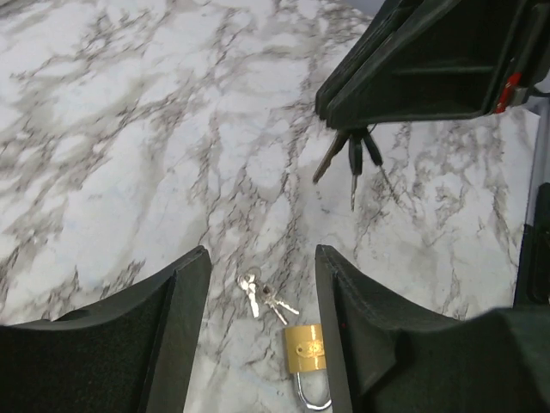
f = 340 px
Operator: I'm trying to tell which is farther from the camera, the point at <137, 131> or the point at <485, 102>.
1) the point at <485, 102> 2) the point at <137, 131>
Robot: 2
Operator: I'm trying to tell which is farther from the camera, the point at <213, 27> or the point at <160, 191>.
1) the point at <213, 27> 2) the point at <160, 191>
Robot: 1
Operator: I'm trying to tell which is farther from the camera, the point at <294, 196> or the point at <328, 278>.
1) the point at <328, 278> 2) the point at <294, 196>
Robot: 2
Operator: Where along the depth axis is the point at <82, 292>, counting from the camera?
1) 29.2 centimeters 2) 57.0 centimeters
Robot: 1
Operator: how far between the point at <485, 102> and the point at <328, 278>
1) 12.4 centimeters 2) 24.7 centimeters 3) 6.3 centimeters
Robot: 1
